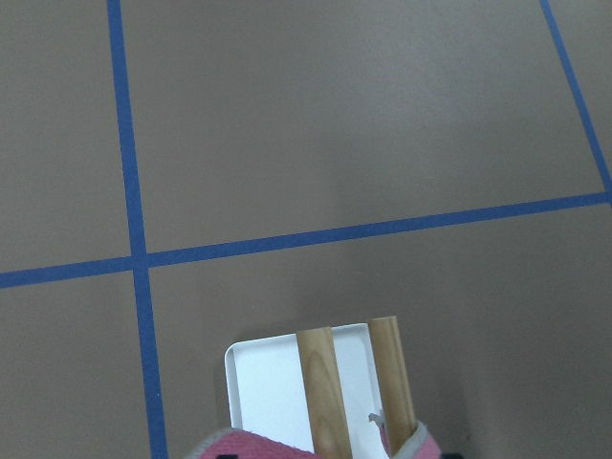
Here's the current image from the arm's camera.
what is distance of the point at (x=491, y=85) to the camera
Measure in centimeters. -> 39.4cm
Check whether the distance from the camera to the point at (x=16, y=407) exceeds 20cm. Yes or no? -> Yes
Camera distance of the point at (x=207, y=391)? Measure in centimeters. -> 29.1cm
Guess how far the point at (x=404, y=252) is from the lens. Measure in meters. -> 0.340m
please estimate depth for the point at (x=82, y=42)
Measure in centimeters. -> 33.6cm
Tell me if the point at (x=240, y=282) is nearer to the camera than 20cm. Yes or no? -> No
